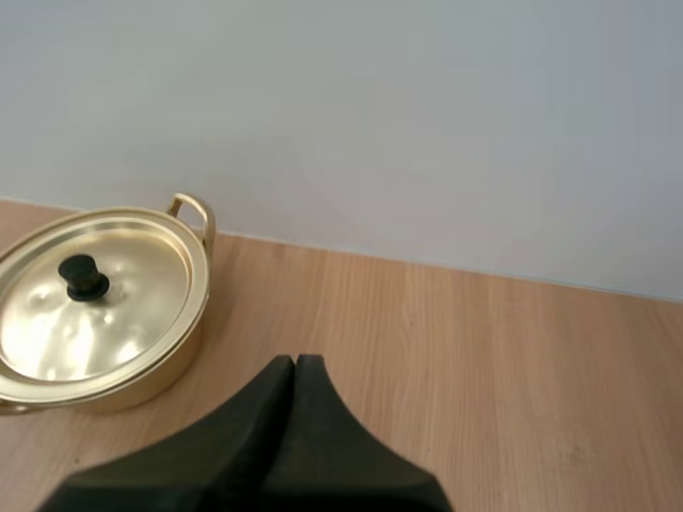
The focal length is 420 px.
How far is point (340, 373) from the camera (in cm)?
34.7
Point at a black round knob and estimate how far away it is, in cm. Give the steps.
Position in the image: (89, 285)
Endpoints: (72, 256), (94, 300)
Apparent size = √((94 - 72)² + (300 - 256)²) = 49 px
Actual size ≈ 3.4 cm
Depth = focal length · actual size / apparent size = 420 · 3.4 / 49 = 29.1 cm
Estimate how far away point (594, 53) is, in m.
0.254
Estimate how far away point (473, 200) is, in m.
0.357
